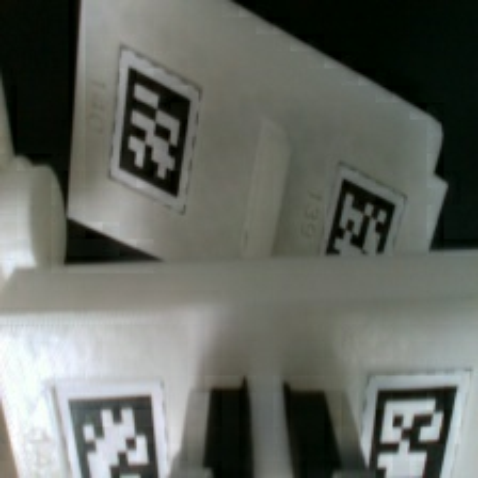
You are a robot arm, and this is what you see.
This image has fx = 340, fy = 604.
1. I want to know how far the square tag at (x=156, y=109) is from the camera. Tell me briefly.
The square tag at (x=156, y=109) sits 110 mm from the camera.
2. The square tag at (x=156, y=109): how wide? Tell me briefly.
The square tag at (x=156, y=109) is roughly 26 mm across.
